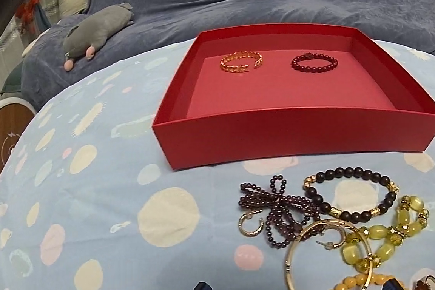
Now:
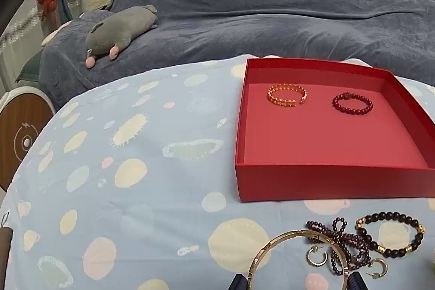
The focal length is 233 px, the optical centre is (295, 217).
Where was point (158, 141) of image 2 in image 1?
[110, 125]
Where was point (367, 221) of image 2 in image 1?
[319, 179]
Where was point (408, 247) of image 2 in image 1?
[374, 210]
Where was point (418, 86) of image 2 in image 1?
[396, 47]
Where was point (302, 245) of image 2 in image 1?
[235, 212]
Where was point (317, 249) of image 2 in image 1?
[251, 215]
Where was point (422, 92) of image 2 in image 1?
[400, 53]
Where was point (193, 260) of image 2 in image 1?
[123, 236]
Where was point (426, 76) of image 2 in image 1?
[411, 46]
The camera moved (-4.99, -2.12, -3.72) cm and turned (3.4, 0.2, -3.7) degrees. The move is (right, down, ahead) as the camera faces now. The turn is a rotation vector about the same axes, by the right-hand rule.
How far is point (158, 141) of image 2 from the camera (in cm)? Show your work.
Match in image 1: (110, 125)
Lens distortion: too large to triangulate
Depth ≈ 24.7 cm
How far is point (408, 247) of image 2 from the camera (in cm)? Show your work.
Match in image 1: (374, 210)
Lens distortion: too large to triangulate
Depth ≈ 20.3 cm
